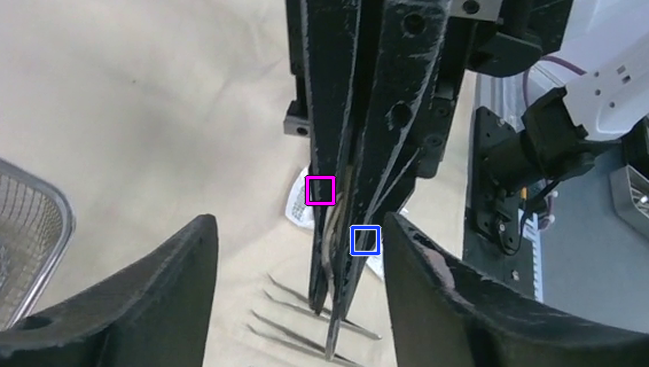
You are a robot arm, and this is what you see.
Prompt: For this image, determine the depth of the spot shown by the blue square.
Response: 19.8 cm.

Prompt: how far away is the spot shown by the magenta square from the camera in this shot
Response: 18.8 cm.

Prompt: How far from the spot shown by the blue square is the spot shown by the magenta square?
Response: 2.8 cm.

